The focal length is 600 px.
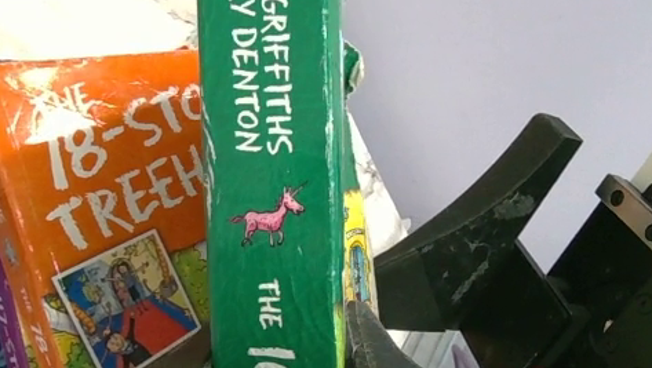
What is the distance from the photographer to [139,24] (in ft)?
1.497

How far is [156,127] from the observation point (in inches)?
8.07

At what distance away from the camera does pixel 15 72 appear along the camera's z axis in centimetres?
18.2

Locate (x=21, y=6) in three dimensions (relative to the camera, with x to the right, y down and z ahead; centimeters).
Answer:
(-19.0, -11.0, 37.9)

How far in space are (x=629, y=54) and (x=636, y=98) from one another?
0.045 meters

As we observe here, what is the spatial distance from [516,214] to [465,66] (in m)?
0.467

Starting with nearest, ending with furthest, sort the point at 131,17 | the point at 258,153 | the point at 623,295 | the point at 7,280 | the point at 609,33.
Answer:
the point at 258,153
the point at 7,280
the point at 623,295
the point at 131,17
the point at 609,33

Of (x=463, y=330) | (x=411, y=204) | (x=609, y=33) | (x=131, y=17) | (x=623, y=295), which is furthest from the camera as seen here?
(x=411, y=204)

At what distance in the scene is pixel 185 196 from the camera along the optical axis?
0.204 m

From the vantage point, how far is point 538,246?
708 mm

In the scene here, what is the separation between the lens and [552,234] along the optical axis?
0.697m

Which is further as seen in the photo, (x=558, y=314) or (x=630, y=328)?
(x=558, y=314)

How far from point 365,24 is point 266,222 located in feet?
2.035

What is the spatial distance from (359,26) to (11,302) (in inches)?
22.34

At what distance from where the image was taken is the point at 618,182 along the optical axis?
211 millimetres

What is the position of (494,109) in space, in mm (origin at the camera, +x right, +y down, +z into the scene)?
(185, -81, 670)

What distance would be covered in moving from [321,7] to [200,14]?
0.020 m

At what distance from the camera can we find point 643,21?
1.904 feet

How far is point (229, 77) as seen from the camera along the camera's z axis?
0.326 feet

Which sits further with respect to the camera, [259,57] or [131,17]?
[131,17]

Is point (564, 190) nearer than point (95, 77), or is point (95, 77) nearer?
point (95, 77)

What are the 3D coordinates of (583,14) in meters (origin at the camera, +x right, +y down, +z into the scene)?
(0.251, -0.164, 0.599)

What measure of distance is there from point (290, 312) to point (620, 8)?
23.38 inches
